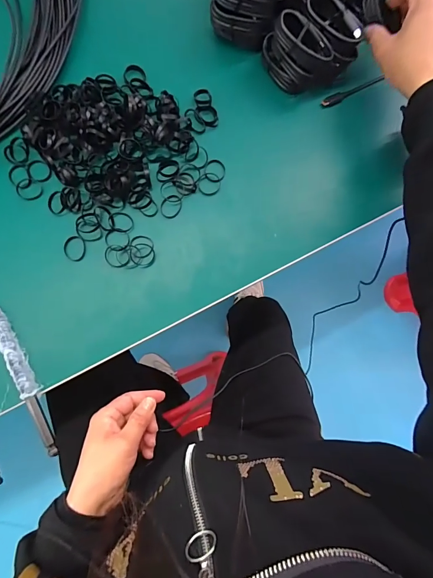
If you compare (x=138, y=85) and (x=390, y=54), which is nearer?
(x=390, y=54)

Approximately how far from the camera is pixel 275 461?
0.916 feet

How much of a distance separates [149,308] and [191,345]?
2.137 ft

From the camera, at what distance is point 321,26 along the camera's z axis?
1.209 feet

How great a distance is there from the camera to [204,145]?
15.88 inches

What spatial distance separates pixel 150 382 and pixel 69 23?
0.59m

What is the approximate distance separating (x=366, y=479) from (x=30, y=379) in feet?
1.07

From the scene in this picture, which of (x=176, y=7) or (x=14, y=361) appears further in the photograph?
(x=176, y=7)

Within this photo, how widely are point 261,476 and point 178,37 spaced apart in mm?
504

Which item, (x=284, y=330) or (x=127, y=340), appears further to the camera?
(x=284, y=330)

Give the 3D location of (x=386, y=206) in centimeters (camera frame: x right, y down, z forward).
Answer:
(20.7, -10.0, 41.2)

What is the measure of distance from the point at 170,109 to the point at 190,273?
19.6cm

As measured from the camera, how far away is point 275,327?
0.67 m

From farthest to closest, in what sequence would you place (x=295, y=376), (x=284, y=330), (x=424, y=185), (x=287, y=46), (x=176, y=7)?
(x=284, y=330)
(x=295, y=376)
(x=176, y=7)
(x=287, y=46)
(x=424, y=185)

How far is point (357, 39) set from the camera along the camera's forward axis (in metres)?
0.38

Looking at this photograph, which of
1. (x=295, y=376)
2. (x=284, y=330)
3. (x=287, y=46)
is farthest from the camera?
(x=284, y=330)

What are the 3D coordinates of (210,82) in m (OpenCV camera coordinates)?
(-0.008, -0.259, 0.417)

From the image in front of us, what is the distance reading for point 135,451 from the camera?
0.34 metres

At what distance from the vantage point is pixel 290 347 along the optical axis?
26.43 inches

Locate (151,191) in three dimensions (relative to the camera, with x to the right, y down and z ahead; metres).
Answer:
(-0.077, -0.114, 0.390)

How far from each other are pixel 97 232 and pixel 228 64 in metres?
0.27

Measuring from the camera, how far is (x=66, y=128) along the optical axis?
0.38 meters

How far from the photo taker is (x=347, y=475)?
0.27m
